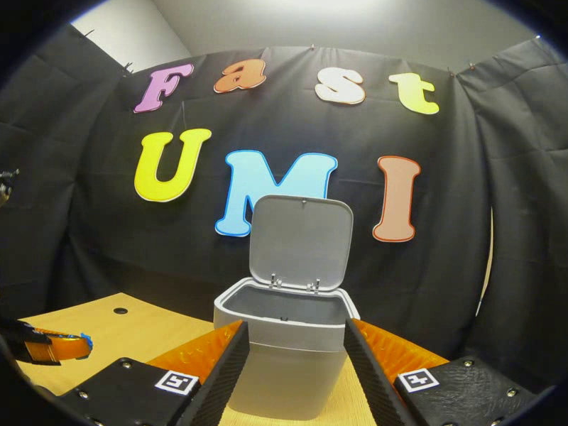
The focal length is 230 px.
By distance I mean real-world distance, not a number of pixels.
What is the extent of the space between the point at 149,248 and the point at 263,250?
0.499 meters

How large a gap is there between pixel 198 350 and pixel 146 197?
725 millimetres

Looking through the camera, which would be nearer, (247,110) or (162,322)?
(162,322)

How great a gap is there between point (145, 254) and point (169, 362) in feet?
2.445

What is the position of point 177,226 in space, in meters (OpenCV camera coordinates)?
(-0.342, 0.043, 0.670)

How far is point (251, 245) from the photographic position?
43.0 centimetres

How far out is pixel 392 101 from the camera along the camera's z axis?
2.104 feet

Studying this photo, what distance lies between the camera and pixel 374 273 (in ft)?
2.067

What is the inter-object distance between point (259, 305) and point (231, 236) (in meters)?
0.288

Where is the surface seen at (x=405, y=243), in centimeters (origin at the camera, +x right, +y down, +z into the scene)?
(37.6, 10.2, 62.5)

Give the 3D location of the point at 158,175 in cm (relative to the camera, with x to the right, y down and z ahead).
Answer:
(-43.0, -15.1, 68.2)

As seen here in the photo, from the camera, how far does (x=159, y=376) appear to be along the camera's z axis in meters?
0.055

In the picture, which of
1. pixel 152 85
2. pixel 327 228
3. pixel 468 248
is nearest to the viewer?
pixel 327 228

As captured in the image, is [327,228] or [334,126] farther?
[334,126]

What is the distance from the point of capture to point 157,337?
457 mm

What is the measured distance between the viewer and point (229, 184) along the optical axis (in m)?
0.658

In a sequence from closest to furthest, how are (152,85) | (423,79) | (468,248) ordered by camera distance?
(468,248) < (423,79) < (152,85)

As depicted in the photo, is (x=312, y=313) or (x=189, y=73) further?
(x=189, y=73)

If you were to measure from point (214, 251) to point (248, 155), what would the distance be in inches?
13.45

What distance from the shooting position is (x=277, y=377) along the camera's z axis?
0.233 m

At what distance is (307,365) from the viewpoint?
0.752ft

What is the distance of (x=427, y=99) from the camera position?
62.8 cm

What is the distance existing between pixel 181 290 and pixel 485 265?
3.488 ft
